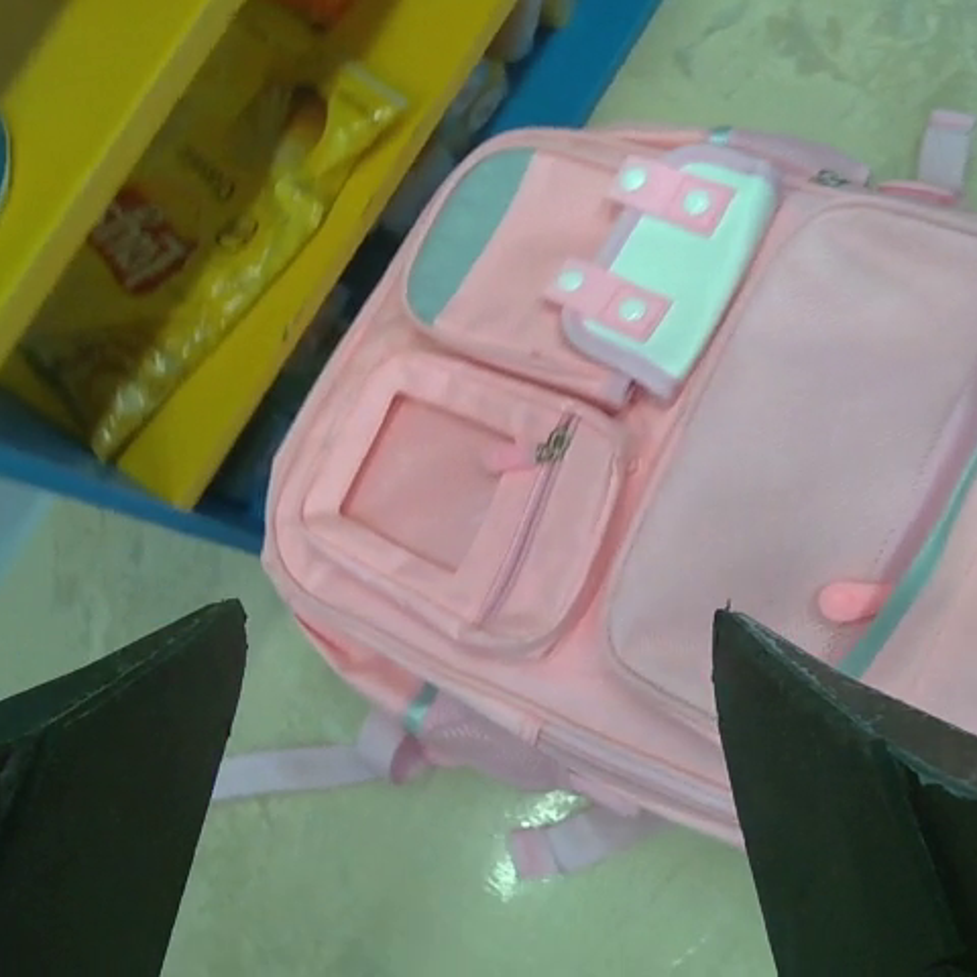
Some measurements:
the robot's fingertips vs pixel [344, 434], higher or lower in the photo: lower
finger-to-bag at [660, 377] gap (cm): 21.0
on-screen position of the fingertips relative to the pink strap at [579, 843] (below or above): above
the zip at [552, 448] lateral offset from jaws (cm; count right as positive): +2.4
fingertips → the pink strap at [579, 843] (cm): 33.6
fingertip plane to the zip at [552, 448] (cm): 16.4
